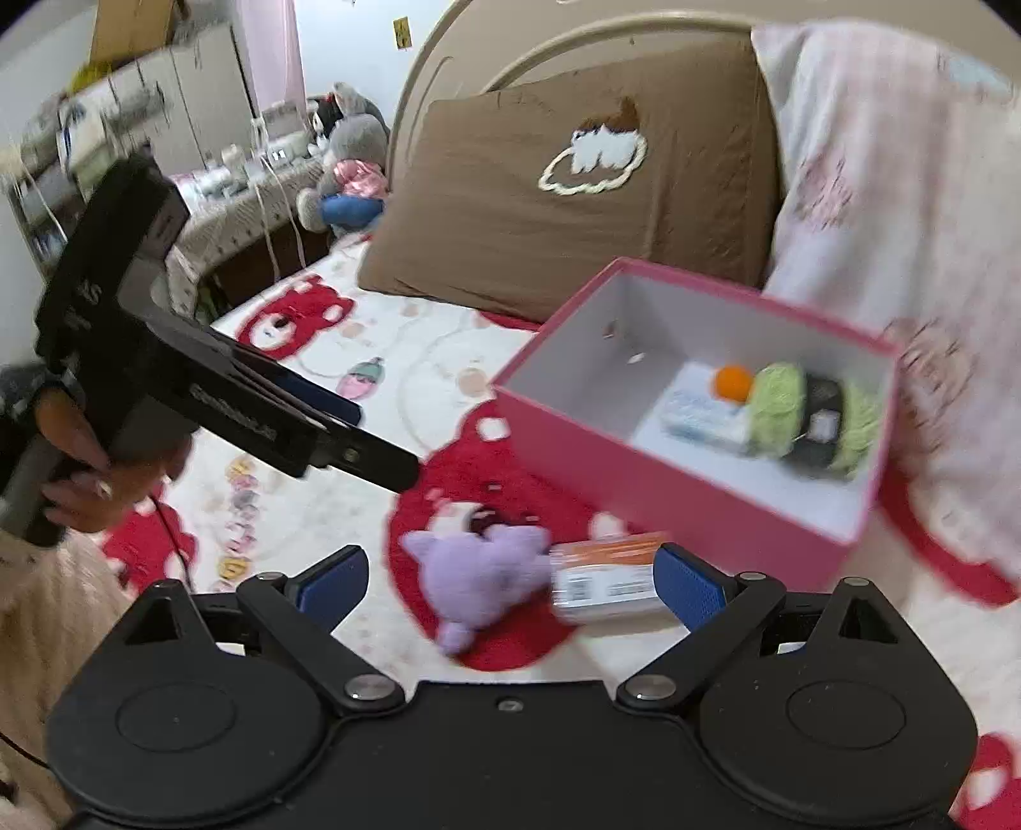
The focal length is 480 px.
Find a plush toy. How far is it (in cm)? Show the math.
Position in the image: (481, 577)
Edge pixels: (424, 596), (546, 552)
Apparent size = √((546 - 424)² + (596 - 552)²) = 130 px
True size ≈ 9.9 cm
Depth = focal length · true size / apparent size = 480 · 9.9 / 130 = 36.6 cm
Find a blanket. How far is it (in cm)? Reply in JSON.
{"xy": [358, 345], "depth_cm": 64.6}
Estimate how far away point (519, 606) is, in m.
0.351
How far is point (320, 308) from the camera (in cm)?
73.7
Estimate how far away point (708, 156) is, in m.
0.362
